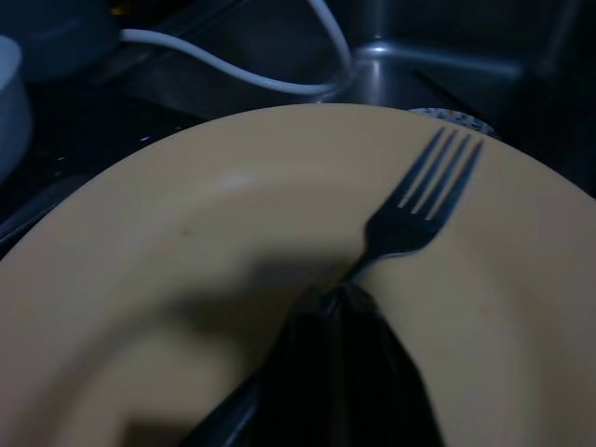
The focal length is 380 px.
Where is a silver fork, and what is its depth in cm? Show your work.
Position in the image: (406, 223)
Edge pixels: (391, 195), (438, 231)
Size in the image = sqrt((438 - 391)^2 + (231 - 195)^2) = 59 px
True size: about 2.2 cm
Depth = focal length * true size / size in the image = 380 * 2.2 / 59 = 14.2 cm
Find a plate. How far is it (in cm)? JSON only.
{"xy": [147, 293], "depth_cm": 13.4}
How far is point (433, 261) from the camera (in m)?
0.125
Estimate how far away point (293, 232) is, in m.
0.143
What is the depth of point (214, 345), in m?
0.116
